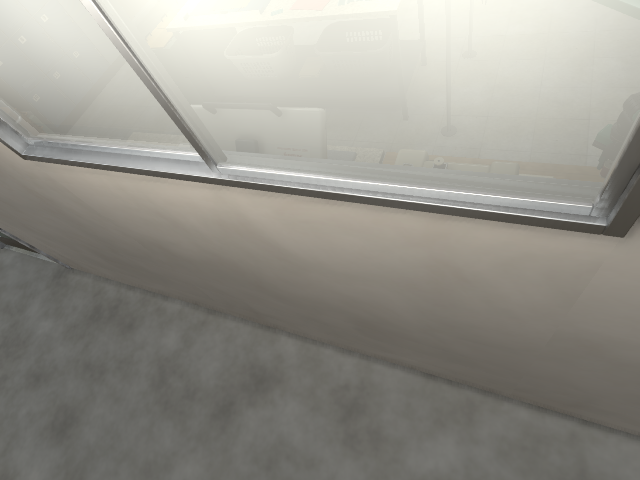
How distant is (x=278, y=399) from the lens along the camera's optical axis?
213.9 cm

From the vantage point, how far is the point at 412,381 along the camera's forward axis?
6.545ft

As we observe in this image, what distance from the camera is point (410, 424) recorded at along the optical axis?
6.226 ft

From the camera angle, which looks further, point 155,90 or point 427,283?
point 427,283

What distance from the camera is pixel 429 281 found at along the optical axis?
1021 mm

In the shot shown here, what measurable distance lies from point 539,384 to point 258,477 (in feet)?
4.626

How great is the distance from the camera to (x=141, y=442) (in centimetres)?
223.2

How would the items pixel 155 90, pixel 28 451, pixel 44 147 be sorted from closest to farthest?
1. pixel 155 90
2. pixel 44 147
3. pixel 28 451

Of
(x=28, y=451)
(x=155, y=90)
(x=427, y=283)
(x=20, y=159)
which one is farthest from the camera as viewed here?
(x=28, y=451)

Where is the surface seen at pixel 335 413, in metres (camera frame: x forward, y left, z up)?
(2.020, -0.081, -0.905)

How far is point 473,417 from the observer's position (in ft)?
6.034

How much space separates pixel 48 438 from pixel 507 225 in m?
2.942

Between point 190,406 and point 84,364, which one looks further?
point 84,364

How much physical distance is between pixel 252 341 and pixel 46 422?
1.449m

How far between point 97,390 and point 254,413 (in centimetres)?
112.8

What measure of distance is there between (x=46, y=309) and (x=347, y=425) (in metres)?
2.502

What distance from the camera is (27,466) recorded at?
2355 millimetres

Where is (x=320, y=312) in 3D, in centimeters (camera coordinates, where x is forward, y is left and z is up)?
(167.8, -0.2, -31.4)

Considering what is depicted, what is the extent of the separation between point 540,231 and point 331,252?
53.4 centimetres

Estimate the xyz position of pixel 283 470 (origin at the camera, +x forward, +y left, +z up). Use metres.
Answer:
(1.951, 0.184, -1.161)

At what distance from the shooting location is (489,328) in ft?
3.818

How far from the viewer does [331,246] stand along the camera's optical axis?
1042mm
